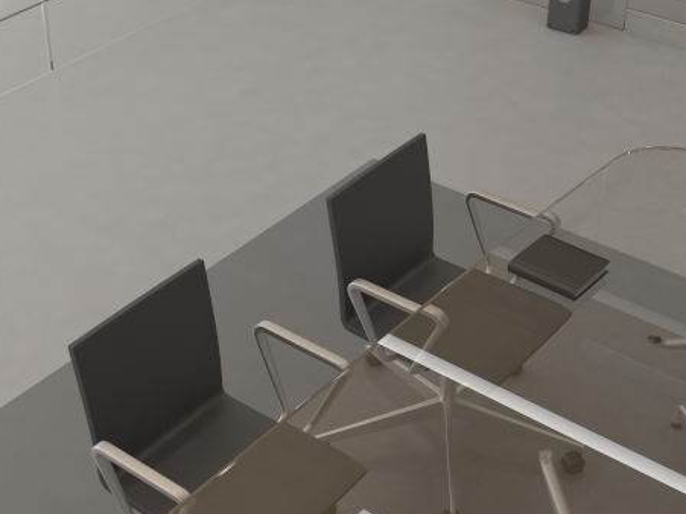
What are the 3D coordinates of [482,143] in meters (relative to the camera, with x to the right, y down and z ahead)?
(0.54, -0.44, 5.21)

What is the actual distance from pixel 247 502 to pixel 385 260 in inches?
45.4

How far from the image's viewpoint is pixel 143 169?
16.5 feet

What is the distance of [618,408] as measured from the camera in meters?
2.87

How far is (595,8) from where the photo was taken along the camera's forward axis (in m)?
6.07

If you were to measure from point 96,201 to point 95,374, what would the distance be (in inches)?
77.9

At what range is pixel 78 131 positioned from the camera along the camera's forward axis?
17.3 ft

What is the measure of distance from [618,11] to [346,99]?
1381mm

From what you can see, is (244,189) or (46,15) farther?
(46,15)

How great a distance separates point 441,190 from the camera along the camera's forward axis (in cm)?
492

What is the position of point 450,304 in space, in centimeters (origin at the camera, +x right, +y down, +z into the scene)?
(25, 11, 316)

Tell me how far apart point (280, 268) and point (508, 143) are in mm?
1196

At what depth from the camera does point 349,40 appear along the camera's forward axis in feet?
19.5

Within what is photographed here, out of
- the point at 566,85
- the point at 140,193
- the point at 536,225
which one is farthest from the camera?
the point at 566,85

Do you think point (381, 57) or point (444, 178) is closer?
point (444, 178)

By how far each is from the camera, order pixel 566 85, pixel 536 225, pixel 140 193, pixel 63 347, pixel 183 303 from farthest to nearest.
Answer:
pixel 566 85 > pixel 140 193 > pixel 63 347 > pixel 536 225 > pixel 183 303

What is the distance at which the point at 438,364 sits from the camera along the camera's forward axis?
2982mm

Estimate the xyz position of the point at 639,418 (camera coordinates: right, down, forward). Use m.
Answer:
(0.61, 0.33, 2.85)

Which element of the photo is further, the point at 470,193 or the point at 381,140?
the point at 381,140

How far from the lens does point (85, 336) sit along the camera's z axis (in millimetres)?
2913

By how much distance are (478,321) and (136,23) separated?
3.36m

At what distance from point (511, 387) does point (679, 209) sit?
0.86 m

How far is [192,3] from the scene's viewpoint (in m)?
6.26
